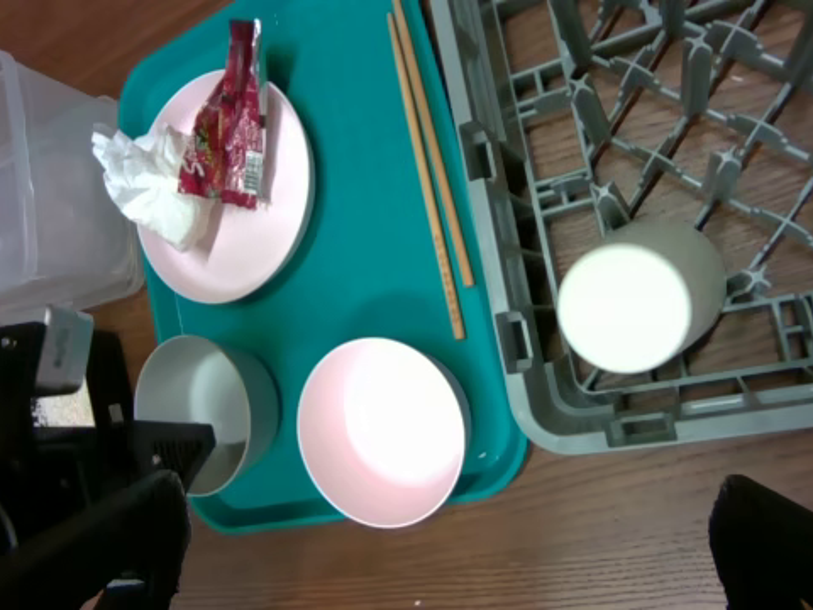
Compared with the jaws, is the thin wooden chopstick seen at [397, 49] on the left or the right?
Left for the thin wooden chopstick seen at [397, 49].
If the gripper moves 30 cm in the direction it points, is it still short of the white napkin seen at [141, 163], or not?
Yes.
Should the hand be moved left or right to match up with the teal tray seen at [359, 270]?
The answer is left.
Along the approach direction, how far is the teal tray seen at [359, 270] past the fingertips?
It's 30.8 cm.
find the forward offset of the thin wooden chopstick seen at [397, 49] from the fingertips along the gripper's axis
About 35.8 cm along the axis.
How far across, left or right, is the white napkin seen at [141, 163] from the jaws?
Looks like 24.5 cm to the left.
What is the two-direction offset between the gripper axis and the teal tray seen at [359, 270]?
The sideways and vertical offset from the gripper's axis to the teal tray seen at [359, 270] is 6.7 cm to the left and 7.6 cm down.
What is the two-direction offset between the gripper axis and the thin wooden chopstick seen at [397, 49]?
You'd move 3.8 cm to the left and 7.3 cm up.
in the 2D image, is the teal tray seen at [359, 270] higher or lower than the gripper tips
The teal tray seen at [359, 270] is higher in the 2D image.
